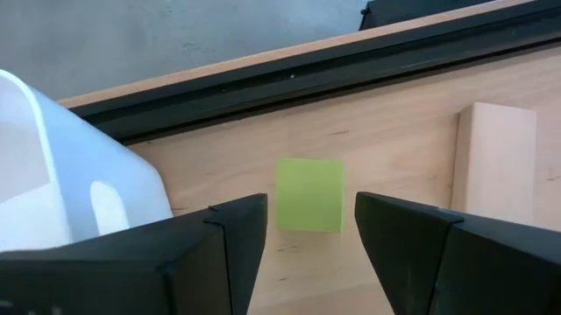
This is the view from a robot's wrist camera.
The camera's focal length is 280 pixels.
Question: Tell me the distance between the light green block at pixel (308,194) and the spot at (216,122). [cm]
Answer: approx. 6.8 centimeters

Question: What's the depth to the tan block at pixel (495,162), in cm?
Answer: approx. 13.7 centimeters

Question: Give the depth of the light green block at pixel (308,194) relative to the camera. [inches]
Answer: approx. 4.6 inches

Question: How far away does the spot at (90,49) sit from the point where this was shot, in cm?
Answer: approx. 110.6 centimeters

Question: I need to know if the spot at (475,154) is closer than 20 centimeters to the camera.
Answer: yes

